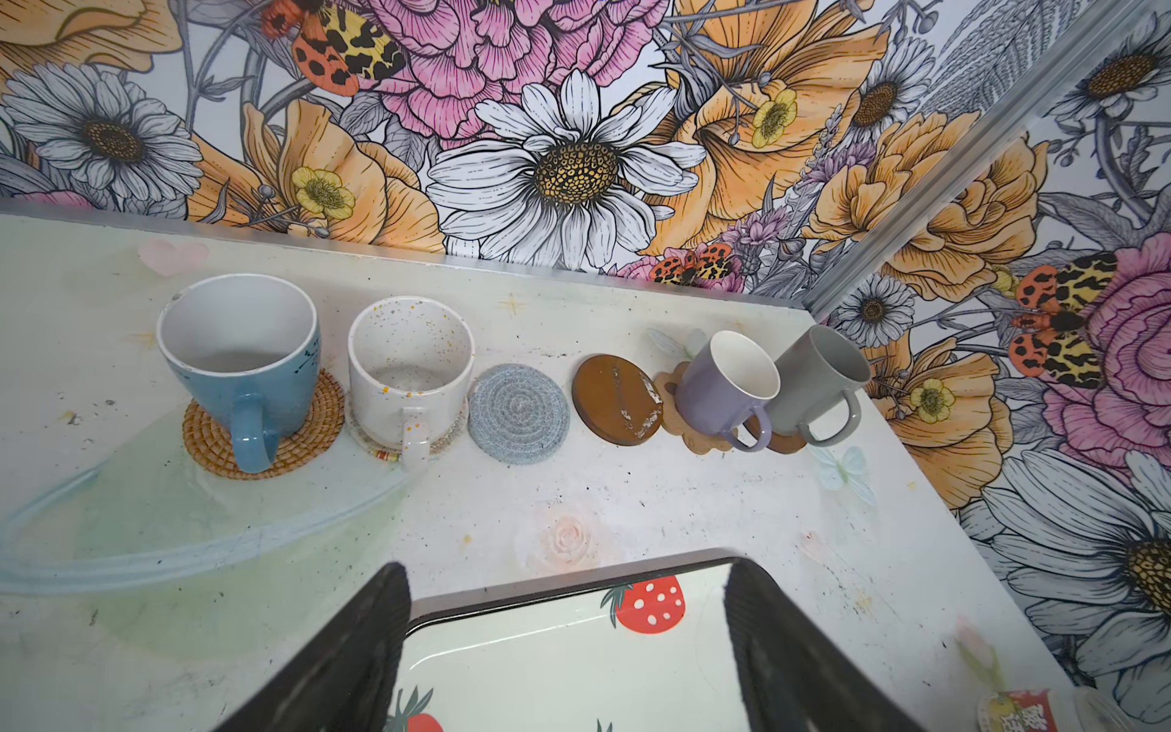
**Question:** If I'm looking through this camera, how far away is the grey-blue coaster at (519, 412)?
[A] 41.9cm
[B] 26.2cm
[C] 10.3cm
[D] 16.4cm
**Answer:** [A]

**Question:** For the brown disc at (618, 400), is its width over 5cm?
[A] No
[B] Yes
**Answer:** [B]

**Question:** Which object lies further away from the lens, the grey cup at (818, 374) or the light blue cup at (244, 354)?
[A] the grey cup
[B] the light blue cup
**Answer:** [A]

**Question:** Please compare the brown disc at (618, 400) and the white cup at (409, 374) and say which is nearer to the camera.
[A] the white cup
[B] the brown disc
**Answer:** [A]

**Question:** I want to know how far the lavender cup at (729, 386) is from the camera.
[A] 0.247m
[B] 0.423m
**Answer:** [B]

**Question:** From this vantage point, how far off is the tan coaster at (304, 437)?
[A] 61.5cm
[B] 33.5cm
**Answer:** [B]

